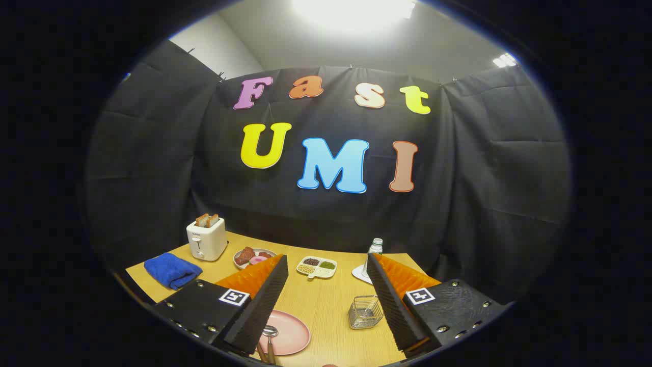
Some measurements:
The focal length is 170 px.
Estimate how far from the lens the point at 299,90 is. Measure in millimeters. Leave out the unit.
849
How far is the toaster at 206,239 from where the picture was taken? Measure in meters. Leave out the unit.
0.482
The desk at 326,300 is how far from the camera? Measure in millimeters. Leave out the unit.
419
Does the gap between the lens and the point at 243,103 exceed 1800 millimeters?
No.
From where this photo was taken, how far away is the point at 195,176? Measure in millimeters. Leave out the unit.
929
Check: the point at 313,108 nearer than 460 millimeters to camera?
No.
